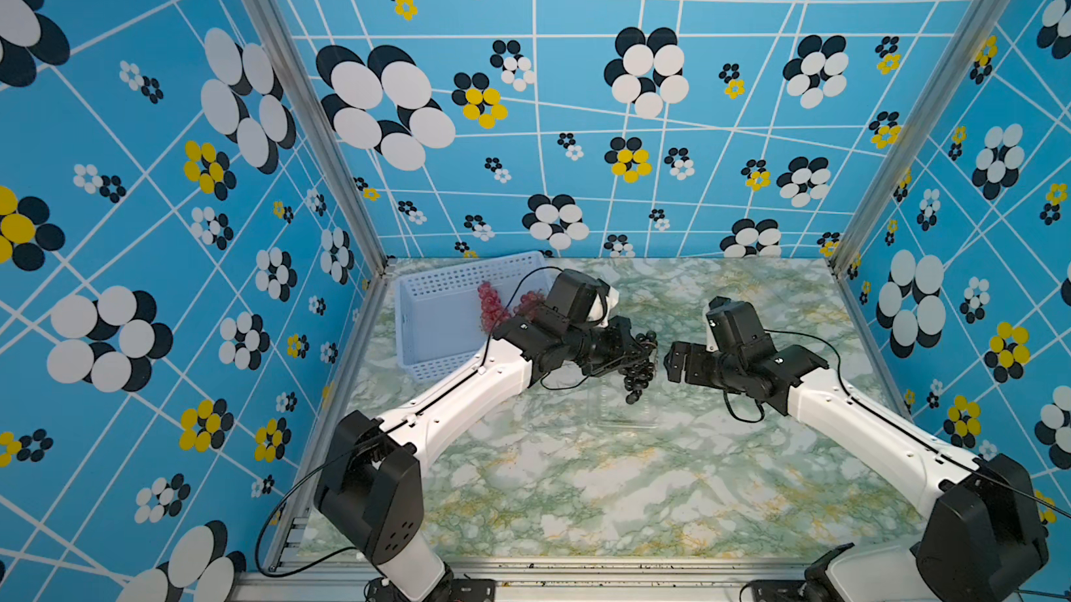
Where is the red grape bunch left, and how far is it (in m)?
(488, 295), 1.120 m
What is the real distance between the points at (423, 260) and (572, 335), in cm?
72.3
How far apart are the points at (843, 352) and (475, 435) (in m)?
0.81
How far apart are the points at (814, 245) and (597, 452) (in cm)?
77.7
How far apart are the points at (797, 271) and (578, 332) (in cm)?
77.7
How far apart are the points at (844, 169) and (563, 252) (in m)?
0.68
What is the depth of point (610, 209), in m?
1.16
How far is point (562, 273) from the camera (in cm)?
64.1
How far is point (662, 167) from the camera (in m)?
1.07
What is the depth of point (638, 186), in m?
1.10
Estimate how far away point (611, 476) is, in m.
0.89
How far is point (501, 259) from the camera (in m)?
1.14
